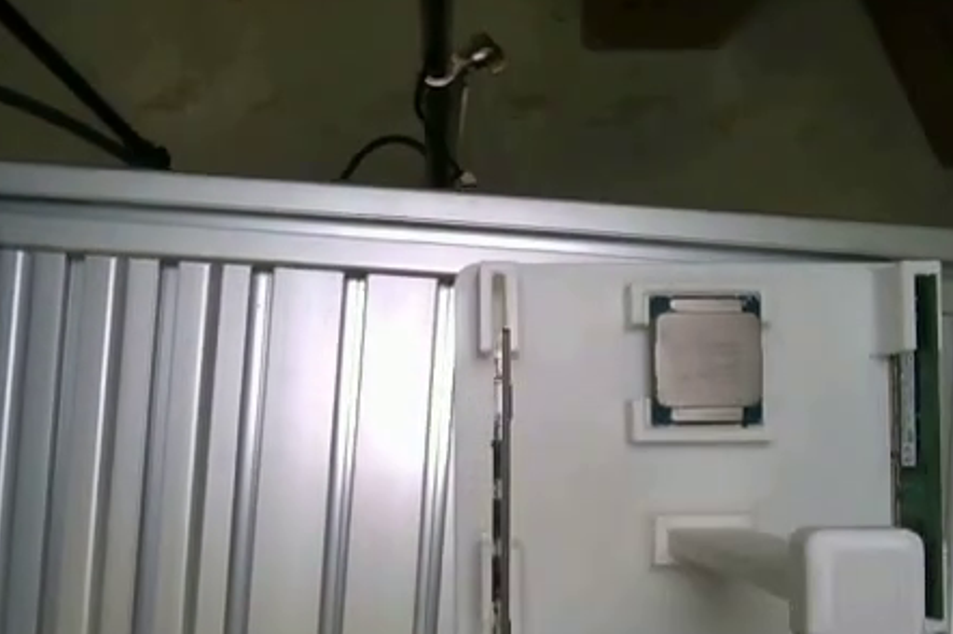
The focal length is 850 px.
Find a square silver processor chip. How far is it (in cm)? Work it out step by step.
Pixel: (708, 337)
Edges: (706, 296), (706, 423)
Size in the image = 423 - 296 = 127 px
Actual size ≈ 5.1 cm
Distance = focal length * actual size / size in the image = 850 * 5.1 / 127 = 34.1 cm
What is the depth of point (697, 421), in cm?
33.8
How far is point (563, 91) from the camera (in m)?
1.24
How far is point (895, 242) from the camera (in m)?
0.36
